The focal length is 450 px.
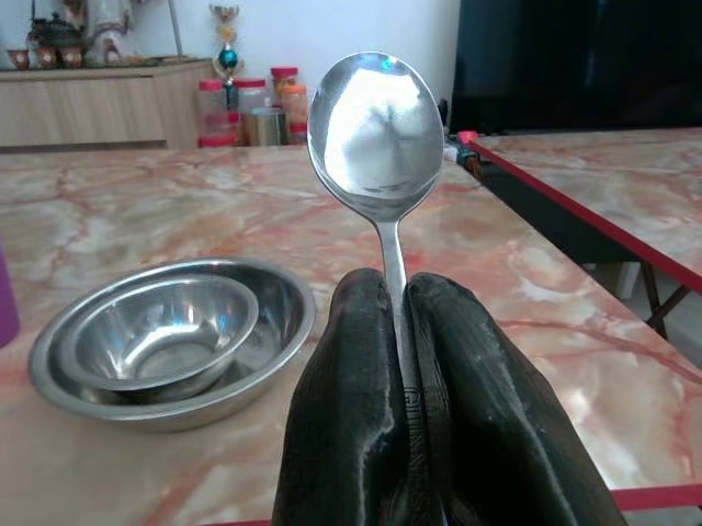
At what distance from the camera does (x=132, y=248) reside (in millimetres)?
474

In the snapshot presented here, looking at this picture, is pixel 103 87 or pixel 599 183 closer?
pixel 599 183

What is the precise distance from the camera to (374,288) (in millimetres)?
84

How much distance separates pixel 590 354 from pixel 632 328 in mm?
56

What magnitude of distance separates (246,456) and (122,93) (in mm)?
1002

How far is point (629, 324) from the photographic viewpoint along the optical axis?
33.3cm

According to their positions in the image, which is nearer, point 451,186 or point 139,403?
point 139,403

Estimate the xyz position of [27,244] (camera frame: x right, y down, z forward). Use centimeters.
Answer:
(-35.8, -1.9, 48.9)

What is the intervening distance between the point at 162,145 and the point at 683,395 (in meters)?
1.074

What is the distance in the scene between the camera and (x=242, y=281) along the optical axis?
0.318m

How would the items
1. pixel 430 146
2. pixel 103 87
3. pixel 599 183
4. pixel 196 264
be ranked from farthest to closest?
pixel 103 87, pixel 599 183, pixel 196 264, pixel 430 146

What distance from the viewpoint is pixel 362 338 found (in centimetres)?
6.8

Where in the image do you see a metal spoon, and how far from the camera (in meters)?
(375, 126), 0.132 meters

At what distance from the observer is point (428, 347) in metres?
0.073

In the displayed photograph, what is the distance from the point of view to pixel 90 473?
0.222 metres

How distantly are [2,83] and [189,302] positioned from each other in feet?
3.315

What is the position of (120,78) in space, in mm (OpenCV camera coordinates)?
(-508, -404, 967)

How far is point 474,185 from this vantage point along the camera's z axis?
66.5 centimetres
